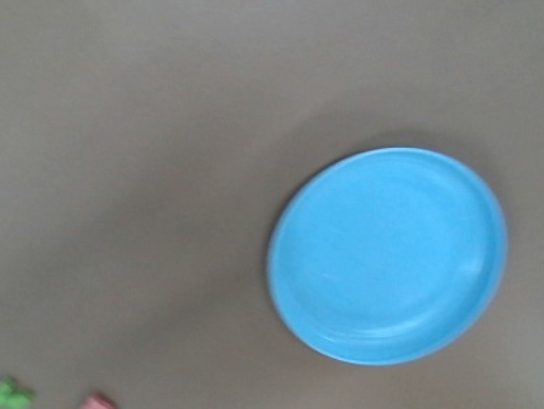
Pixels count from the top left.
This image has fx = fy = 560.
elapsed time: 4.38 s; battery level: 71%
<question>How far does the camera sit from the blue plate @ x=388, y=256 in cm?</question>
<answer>That's 47.8 centimeters.</answer>
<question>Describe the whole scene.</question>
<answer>A round blue plate rests on a plain grey-brown surface, right of centre. At the bottom left edge, a small green object and a small pinkish-red object are partly in view. The rest of the surface is empty apart from soft shadows.</answer>
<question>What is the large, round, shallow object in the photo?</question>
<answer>A blue plate</answer>
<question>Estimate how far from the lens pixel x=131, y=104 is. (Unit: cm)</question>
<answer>Its depth is about 42.5 centimeters.</answer>
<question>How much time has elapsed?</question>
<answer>The elapsed time is 4.38 s.</answer>
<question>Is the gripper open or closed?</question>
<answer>Can't tell; no gripper is visible</answer>
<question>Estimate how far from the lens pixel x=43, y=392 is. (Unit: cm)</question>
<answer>Somewhere near 50.0 centimeters.</answer>
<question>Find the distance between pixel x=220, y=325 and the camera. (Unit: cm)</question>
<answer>Close to 49.1 centimeters.</answer>
